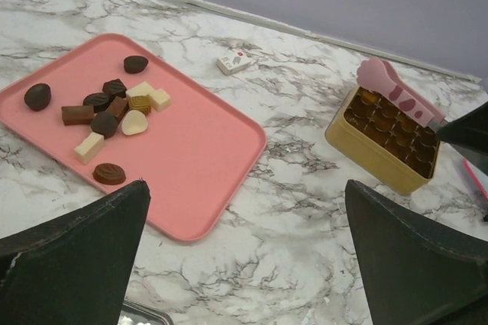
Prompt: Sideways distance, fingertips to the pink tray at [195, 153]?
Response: Approximately 3.3 inches to the left.

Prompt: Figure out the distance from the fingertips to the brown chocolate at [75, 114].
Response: About 13.7 inches straight-line.

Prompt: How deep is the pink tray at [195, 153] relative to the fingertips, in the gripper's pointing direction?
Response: The pink tray at [195, 153]: 8.1 inches.

